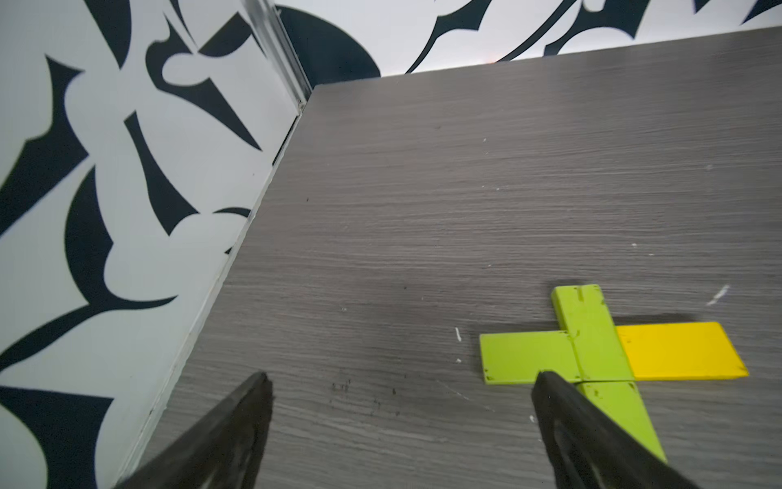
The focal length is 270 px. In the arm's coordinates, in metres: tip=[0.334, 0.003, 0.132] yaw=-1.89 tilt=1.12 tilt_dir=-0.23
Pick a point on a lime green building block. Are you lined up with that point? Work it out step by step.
Lime green building block: pixel (617, 399)
Where the gripper would land if it went straight down: (430, 421)
Gap right in the picture ≈ 0.117 m
Gap up in the picture ≈ 0.008 m
Picture right, in the arm's axes = (cos(yaw), sin(yaw)) = (cos(-1.89), sin(-1.89)) = (-0.314, -0.949)
Picture up, in the arm's axes = (-sin(yaw), cos(yaw)) = (0.949, -0.314)
Move = gap right × picture right + gap up × picture up = 0.117 × (-0.314, -0.949) + 0.008 × (0.949, -0.314) = (-0.029, -0.114) m
Target = tip + move = (0.334, 0.003) + (-0.029, -0.114) = (0.305, -0.111) m
Length of the move = √((-0.029)² + (-0.114)²) = 0.118 m
Lined up (within 0.02 m)? 0.118 ≥ 0.02, so no
